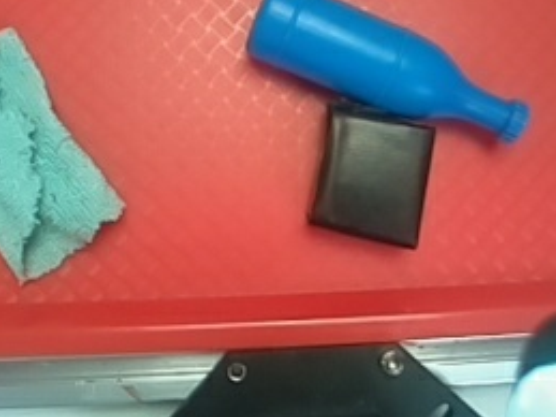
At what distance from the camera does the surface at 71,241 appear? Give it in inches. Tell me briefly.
The estimated depth of the surface at 71,241 from the camera is 10.7 inches.
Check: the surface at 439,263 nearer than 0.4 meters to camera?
Yes.
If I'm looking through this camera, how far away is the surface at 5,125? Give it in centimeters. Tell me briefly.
The estimated depth of the surface at 5,125 from the camera is 25.9 centimeters.
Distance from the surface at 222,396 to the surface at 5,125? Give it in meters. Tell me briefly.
The 3D distance between the surface at 5,125 and the surface at 222,396 comes to 0.129 meters.
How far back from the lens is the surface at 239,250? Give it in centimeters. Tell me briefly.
Seen from the camera, the surface at 239,250 lies at a depth of 28.3 centimeters.
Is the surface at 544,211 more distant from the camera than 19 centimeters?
Yes.
